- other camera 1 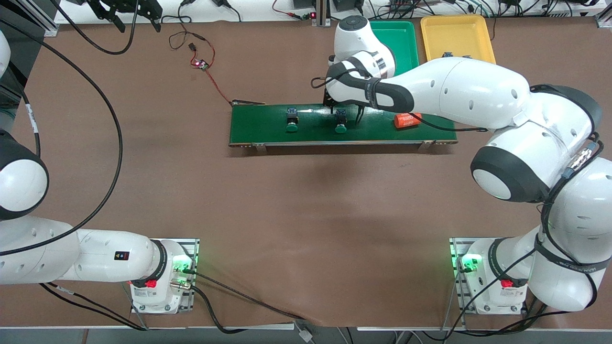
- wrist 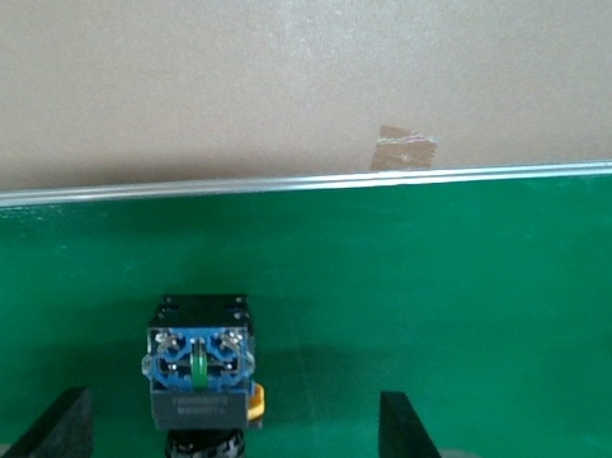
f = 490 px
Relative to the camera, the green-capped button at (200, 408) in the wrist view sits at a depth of 14.0 cm.
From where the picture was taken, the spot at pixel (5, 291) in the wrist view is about 17.0 cm away.
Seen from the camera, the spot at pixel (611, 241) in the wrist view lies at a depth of 19.0 cm.
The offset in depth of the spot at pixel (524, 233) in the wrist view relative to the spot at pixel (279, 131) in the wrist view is -4.9 cm.
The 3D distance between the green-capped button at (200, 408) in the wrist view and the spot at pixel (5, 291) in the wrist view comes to 8.8 cm.
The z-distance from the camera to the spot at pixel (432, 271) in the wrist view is 18.5 cm.
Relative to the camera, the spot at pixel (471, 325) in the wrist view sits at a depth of 19.2 cm.
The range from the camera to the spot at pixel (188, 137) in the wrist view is 23.1 cm.
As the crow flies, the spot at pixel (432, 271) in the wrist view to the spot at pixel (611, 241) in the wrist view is 6.8 cm.
